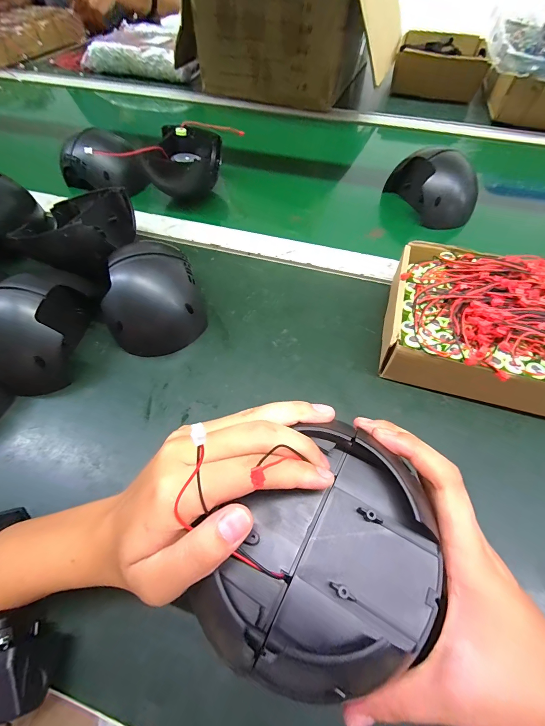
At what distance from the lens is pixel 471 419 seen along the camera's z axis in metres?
0.268

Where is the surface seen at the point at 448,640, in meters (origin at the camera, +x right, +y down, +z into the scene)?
(0.083, 0.130, 0.143)

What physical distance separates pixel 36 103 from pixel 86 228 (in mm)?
1053

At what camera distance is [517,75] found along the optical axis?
53.0 centimetres

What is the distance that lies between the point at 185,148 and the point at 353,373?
42.0 centimetres

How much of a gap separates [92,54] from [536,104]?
0.969 meters

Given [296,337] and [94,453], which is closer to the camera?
[94,453]

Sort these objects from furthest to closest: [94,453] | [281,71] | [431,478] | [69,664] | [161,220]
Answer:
[281,71] > [161,220] > [94,453] > [69,664] > [431,478]

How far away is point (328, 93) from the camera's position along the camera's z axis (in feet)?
1.955

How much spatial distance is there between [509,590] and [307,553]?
96 mm

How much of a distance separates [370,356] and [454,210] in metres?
0.274

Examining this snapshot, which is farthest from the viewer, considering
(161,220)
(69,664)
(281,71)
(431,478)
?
(281,71)

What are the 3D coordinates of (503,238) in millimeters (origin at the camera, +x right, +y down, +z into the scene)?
(600, -323, 790)

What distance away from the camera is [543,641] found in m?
0.136

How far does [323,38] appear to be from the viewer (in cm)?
53.6

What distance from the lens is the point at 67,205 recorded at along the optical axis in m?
0.363

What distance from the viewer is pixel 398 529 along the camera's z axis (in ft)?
0.515

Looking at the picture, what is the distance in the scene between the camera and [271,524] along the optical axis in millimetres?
158

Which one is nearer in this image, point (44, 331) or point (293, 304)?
point (44, 331)

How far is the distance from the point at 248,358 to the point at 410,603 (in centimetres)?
21.9

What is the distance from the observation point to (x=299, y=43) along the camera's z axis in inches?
21.36

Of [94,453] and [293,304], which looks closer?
[94,453]

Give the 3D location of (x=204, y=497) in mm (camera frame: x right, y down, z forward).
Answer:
(-30, 60, 136)
